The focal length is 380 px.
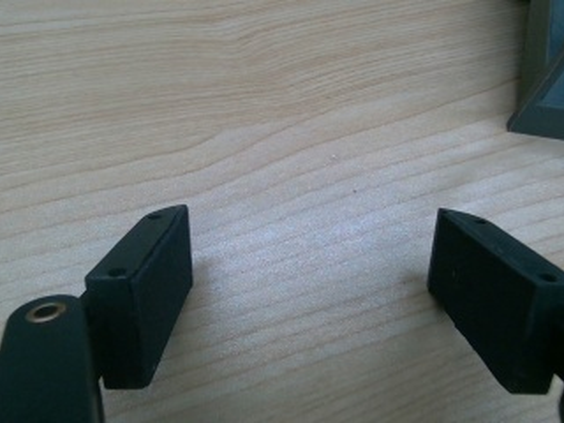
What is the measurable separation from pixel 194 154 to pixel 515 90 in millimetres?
128

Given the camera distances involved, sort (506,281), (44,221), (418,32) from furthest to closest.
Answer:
(418,32), (44,221), (506,281)

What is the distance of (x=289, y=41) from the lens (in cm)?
16.1

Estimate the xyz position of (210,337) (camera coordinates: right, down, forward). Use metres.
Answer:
(-0.020, 0.035, 0.105)

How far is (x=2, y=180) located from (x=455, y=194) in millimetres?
152

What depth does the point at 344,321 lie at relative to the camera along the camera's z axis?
0.108 m

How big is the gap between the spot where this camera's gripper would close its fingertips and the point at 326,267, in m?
0.011

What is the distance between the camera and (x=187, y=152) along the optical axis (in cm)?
13.3

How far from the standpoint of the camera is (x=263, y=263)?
116 millimetres

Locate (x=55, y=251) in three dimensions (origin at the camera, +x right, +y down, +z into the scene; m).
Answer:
(-0.069, 0.012, 0.115)

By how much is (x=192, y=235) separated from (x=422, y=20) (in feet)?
0.456

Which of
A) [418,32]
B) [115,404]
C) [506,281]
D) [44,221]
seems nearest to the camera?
[506,281]

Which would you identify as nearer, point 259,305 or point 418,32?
point 259,305

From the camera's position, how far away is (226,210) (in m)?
0.123

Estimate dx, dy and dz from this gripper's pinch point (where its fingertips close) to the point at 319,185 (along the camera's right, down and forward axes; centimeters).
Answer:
(0.5, -1.6, 1.5)

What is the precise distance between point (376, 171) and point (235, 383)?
3.18 inches

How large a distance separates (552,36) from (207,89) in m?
0.127

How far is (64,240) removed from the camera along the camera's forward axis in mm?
117

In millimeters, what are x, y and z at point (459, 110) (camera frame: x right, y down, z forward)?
(68, -39, 147)

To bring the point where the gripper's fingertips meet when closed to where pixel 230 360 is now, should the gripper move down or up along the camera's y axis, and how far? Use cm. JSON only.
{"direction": "down", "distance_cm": 3.2}

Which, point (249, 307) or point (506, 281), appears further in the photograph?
point (249, 307)

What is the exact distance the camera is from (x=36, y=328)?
0.060 meters

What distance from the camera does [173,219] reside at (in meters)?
0.086

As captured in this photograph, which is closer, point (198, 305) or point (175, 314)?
point (175, 314)

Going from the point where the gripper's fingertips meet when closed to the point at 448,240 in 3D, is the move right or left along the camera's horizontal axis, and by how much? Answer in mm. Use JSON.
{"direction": "right", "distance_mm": 29}

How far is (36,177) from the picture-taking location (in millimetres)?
127
